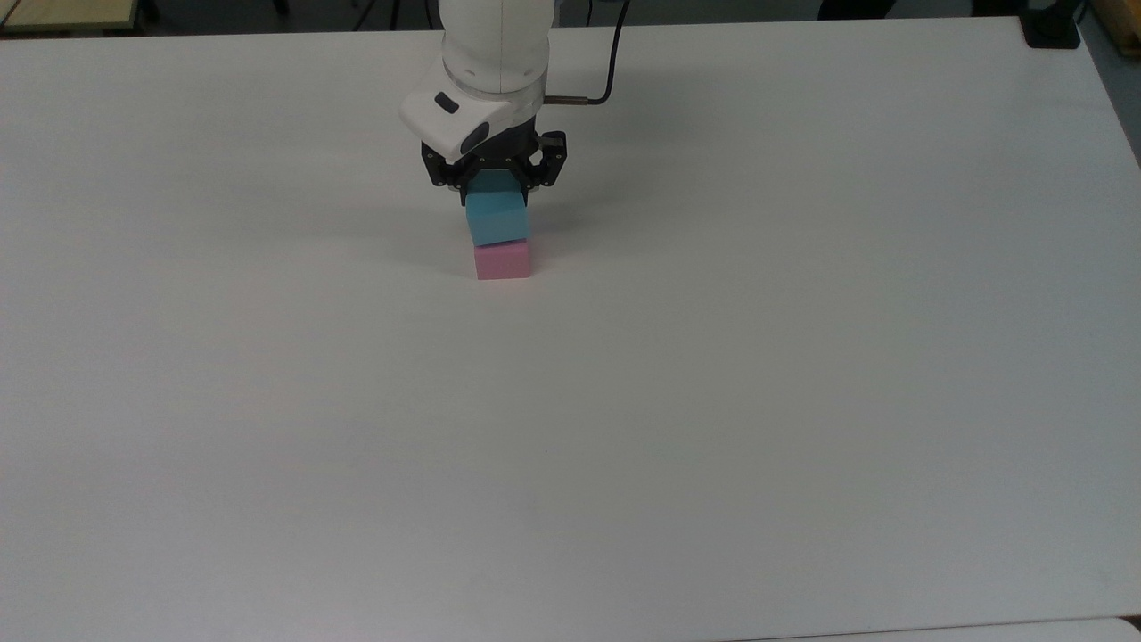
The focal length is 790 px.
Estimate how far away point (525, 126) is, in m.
0.703
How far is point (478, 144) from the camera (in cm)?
71.3
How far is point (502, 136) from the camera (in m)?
0.700
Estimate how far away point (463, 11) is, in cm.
56.4
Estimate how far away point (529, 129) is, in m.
0.717
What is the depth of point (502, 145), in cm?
71.3
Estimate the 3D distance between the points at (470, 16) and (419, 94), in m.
0.102
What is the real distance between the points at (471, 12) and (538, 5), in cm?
4.9
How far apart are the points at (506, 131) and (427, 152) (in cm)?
10.1
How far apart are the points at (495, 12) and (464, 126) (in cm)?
10.6
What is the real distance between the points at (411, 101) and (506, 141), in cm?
9.6
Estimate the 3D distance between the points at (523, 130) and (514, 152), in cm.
2.7
